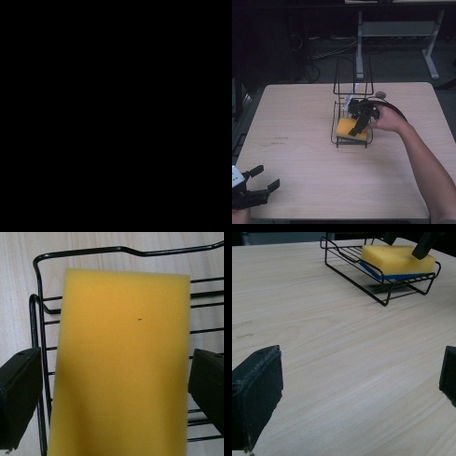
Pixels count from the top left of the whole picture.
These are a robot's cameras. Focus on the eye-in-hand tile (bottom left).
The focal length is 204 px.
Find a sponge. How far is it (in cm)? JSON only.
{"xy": [122, 363], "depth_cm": 10.4}
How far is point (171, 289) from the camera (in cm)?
10.8
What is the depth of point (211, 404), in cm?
7.8
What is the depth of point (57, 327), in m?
0.176
